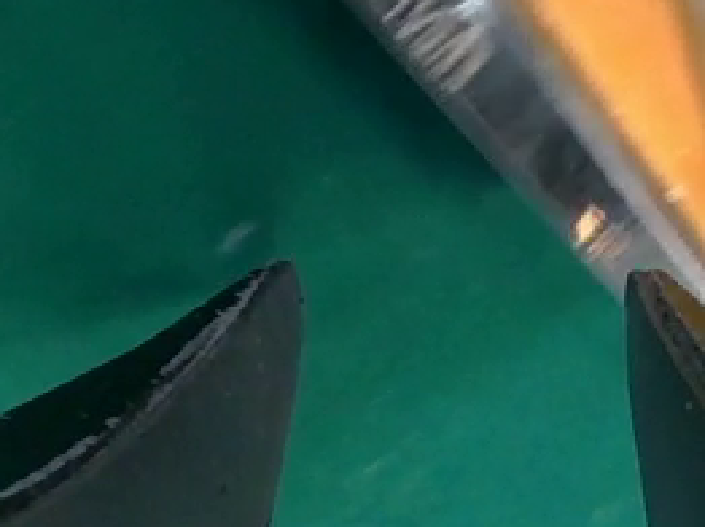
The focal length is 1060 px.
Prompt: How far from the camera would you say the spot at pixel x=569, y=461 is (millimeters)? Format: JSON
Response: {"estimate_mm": 218}

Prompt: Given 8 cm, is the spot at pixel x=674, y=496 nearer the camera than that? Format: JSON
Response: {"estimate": false}

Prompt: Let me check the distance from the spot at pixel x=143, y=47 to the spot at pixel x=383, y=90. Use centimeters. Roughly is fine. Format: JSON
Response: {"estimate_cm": 3}

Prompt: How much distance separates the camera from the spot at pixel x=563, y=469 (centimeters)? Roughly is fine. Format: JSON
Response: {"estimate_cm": 22}

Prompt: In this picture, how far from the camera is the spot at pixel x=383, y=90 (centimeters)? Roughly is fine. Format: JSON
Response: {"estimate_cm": 15}

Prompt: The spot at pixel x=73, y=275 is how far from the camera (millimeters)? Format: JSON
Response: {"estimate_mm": 154}

